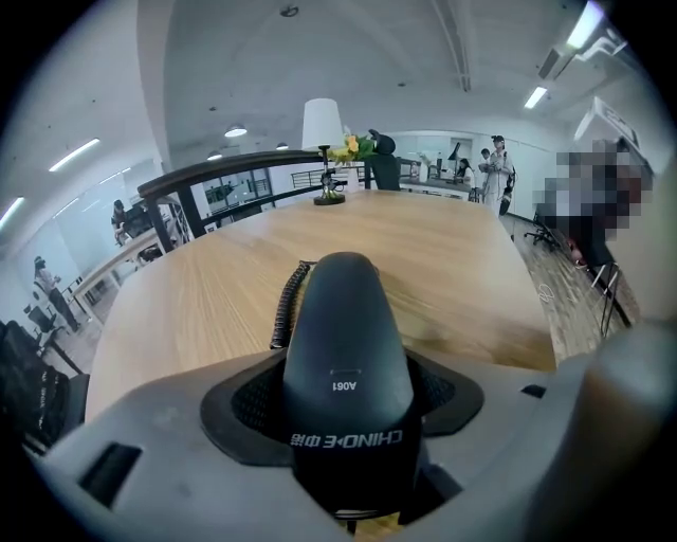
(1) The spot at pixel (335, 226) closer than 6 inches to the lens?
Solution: no
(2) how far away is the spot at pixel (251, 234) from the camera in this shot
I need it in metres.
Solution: Close to 0.376 metres.
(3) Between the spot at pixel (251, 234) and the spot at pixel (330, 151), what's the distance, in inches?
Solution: approx 22.1 inches
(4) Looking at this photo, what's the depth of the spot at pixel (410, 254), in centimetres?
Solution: About 23.1 centimetres.
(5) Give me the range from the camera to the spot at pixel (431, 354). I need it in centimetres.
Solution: Estimated at 8.8 centimetres.
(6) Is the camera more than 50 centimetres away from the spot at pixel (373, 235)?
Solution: no
